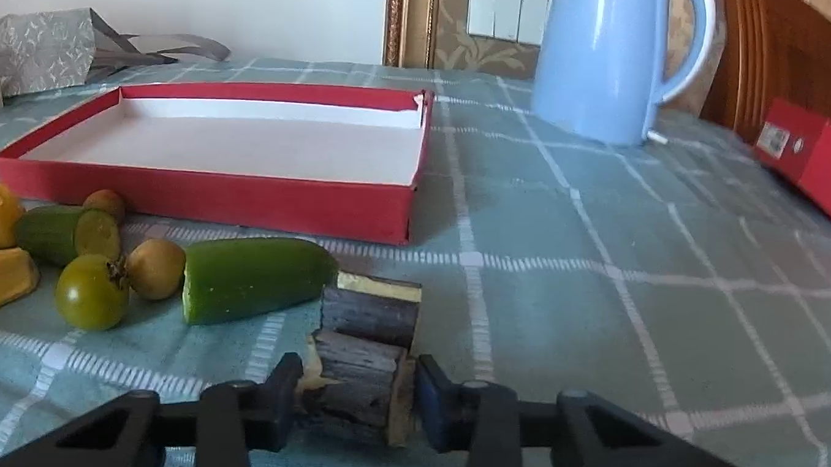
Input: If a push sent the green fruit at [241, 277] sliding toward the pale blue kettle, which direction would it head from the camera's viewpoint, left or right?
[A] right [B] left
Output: A
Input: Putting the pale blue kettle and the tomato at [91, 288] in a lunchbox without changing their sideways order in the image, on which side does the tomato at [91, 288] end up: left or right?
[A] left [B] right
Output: A
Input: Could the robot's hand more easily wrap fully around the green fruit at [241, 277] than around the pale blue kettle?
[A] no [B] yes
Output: B
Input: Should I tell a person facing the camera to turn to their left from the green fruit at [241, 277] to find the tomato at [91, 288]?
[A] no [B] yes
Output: A
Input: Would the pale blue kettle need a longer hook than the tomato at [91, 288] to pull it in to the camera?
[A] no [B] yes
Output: B
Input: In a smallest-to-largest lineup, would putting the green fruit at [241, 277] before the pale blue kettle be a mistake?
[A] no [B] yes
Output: A
